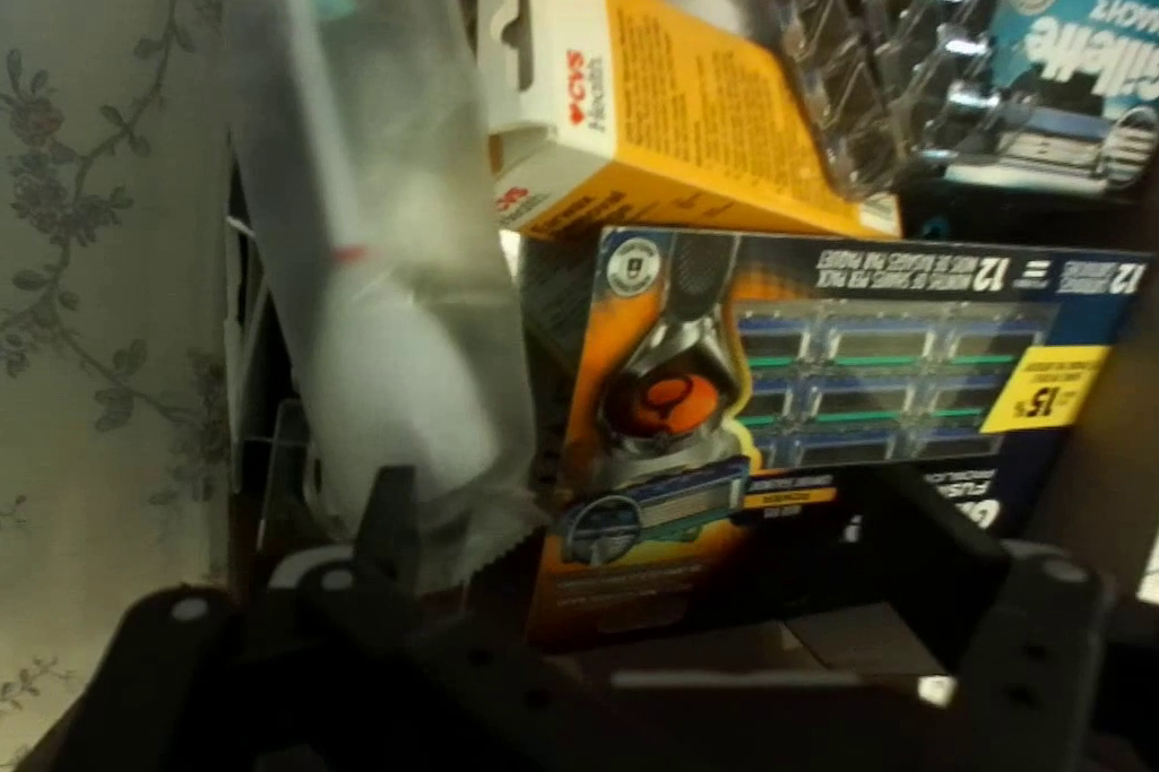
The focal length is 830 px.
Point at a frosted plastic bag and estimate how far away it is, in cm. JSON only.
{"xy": [351, 63], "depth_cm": 15.7}
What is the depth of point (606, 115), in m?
0.184
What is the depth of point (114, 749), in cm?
8.4
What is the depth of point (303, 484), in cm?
19.1
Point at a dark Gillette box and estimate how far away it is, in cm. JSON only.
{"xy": [758, 360], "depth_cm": 22.8}
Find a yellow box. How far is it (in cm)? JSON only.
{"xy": [651, 137], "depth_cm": 19.1}
